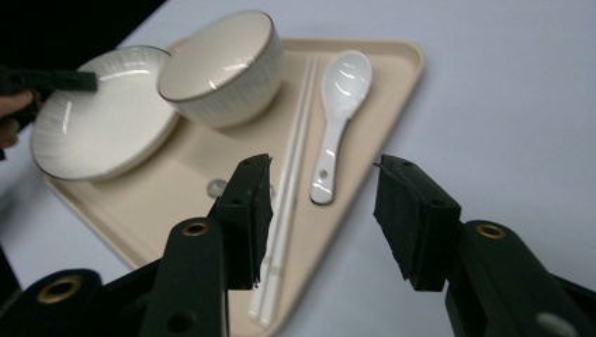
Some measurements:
Q1. From this vantage point, how far off is the spot at pixel (115, 201)?
A1. It's 30.3 centimetres away.

Q2. Let me know the depth of the spot at pixel (440, 167).
A2. 19.7 centimetres.

Q3. How far away does the spot at pixel (239, 82) sit from the point where this was shot?
A3. Maybe 23.0 centimetres.

Q4. Estimate depth: the spot at pixel (92, 166).
A4. Close to 32.9 centimetres.

Q5. At what distance from the camera does the spot at pixel (287, 180) appear?
A5. The camera is 23.4 centimetres from the spot at pixel (287, 180).

Q6. How far off is the spot at pixel (376, 323) from whoever took this picture?
A6. The spot at pixel (376, 323) sits about 16.1 centimetres away.

